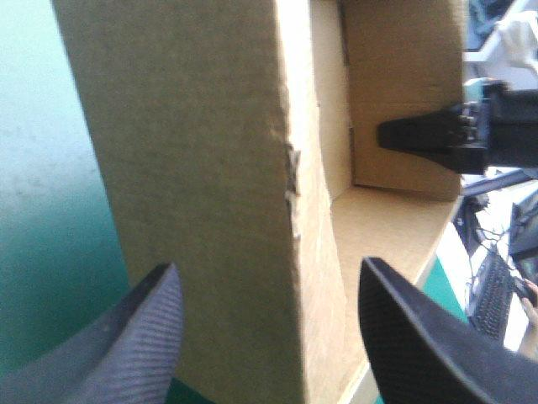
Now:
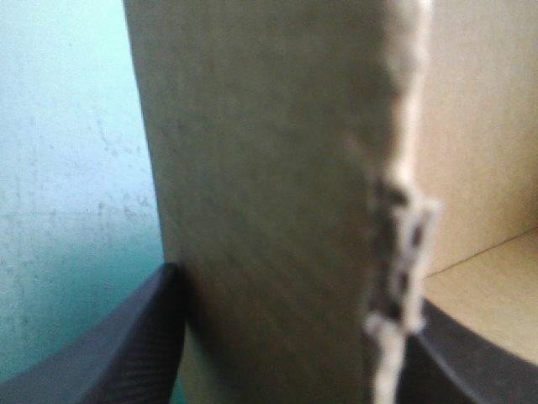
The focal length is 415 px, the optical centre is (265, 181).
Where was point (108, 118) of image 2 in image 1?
out of view
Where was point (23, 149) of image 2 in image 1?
out of view
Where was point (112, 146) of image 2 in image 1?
out of view
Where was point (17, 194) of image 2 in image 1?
out of view
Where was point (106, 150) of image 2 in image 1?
out of view
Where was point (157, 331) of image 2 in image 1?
on the gripper
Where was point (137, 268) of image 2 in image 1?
[41, 253]
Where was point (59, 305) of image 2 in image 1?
out of view
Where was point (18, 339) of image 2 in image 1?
out of view
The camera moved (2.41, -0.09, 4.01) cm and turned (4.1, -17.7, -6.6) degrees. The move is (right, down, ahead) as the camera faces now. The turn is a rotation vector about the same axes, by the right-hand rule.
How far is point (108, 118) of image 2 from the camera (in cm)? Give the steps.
In image 1: out of view, so can't triangulate
Depth by eye ≈ 35.2 cm
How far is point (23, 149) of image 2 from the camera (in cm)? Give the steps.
In image 1: out of view, so can't triangulate
Depth by eye ≈ 30.9 cm
